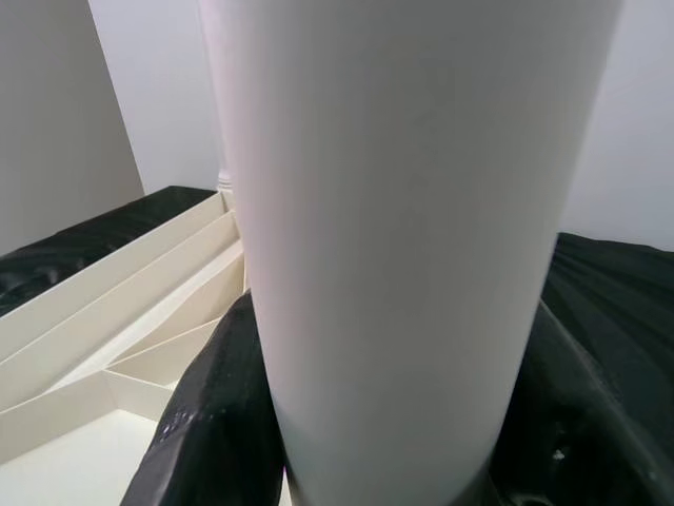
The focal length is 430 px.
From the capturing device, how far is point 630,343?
41.3cm

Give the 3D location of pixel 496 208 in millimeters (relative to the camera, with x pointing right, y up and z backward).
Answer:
(18, 4, -49)

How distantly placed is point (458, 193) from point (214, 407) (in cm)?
4.1

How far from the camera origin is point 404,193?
0.047 m

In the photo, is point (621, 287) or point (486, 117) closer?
point (486, 117)

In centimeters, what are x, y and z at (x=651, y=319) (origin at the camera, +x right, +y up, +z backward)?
(32.4, -7.5, -43.7)

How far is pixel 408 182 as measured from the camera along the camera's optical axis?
46 millimetres

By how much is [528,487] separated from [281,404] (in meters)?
0.036

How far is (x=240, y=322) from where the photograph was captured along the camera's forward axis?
6.9 cm

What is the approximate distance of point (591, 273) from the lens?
0.492 meters

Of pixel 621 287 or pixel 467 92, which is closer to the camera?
pixel 467 92

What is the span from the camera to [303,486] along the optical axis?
0.211 feet

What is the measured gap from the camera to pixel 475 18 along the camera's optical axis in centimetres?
4.0

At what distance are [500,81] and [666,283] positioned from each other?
1.792 feet

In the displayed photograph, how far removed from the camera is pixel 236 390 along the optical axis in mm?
57

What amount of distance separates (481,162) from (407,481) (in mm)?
42

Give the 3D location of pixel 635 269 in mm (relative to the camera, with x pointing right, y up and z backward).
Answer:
(337, -25, -479)

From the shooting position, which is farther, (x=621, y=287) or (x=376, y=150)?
(x=621, y=287)

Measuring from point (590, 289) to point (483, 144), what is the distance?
518mm

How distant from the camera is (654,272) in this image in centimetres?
47.2

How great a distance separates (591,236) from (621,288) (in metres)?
0.067
